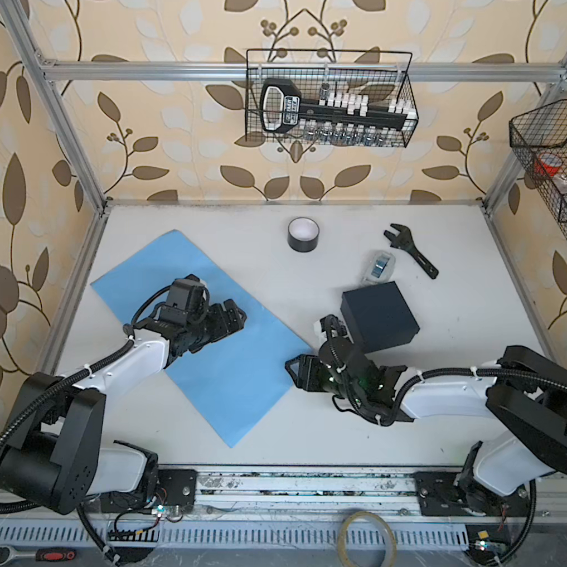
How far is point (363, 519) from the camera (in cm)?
73.3
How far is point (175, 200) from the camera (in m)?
1.271
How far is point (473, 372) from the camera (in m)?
0.515
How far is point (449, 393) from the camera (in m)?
0.541
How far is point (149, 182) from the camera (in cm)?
120.6
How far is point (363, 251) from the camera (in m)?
1.112
